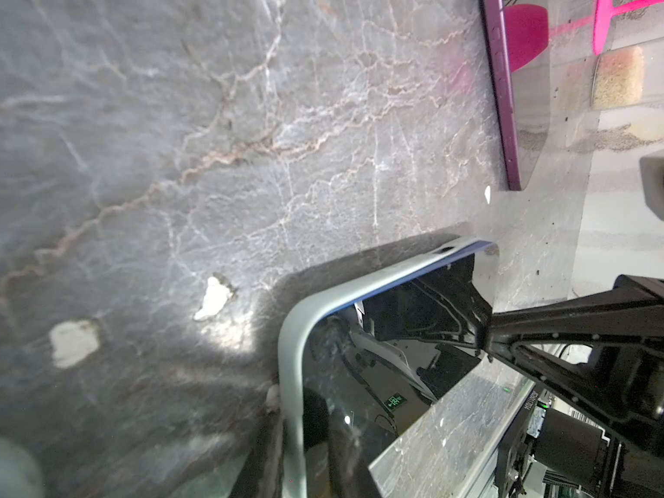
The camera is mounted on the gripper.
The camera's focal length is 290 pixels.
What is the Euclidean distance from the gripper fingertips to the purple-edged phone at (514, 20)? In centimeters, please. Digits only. 21.1
